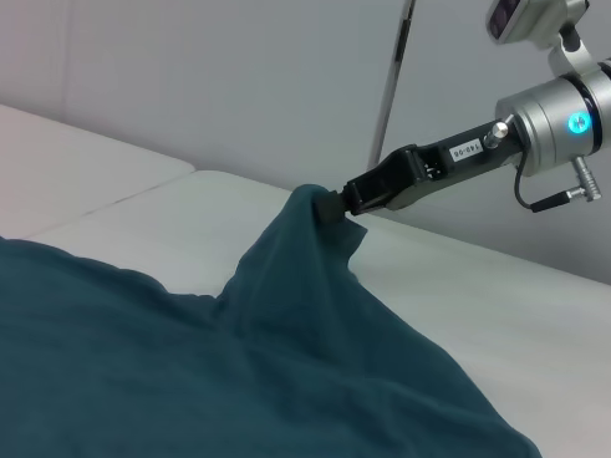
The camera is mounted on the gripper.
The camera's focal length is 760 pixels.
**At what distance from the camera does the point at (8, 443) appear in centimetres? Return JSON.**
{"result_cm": 35.3}

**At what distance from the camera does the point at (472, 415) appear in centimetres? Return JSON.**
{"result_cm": 41.6}

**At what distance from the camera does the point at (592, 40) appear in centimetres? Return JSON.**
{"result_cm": 69.3}

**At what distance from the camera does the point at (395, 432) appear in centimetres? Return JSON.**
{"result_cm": 40.9}

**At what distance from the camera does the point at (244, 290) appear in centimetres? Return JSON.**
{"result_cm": 52.2}

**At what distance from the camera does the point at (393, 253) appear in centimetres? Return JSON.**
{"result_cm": 70.3}

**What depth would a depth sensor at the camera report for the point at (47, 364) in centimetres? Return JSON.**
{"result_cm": 41.3}

